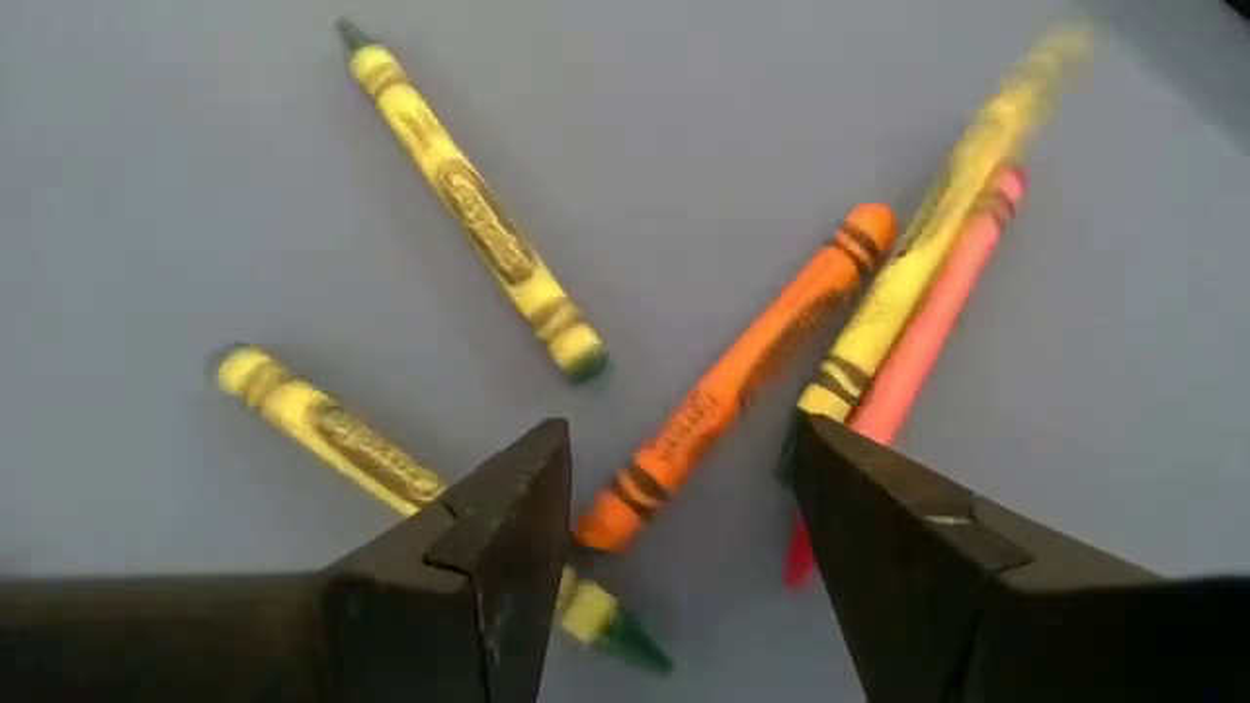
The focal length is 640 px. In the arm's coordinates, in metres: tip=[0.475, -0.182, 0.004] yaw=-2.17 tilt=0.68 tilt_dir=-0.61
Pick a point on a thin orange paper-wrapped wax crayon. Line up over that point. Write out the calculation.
Thin orange paper-wrapped wax crayon: pixel (743, 375)
Going straight down, the gripper lands at: (686, 458)
Error right in the picture ≈ 0.011 m
Error up in the picture ≈ 0.015 m
Picture right, in the arm's axes = (cos(yaw), sin(yaw)) = (cos(-2.17), sin(-2.17)) = (-0.564, -0.826)
Picture up, in the arm's axes = (-sin(yaw), cos(yaw)) = (0.826, -0.564)
Move = error right * picture right + error up * picture up = 0.011 * (-0.564, -0.826) + 0.015 * (0.826, -0.564) = (0.006, -0.018) m
New position = tip + move = (0.475, -0.182) + (0.006, -0.018) = (0.481, -0.200) m
Distance to move = sqrt(0.006^2 + (-0.018)^2) = 0.019 m
Lined up before moving (within 0.02 m)? 0.019 < 0.02, so yes
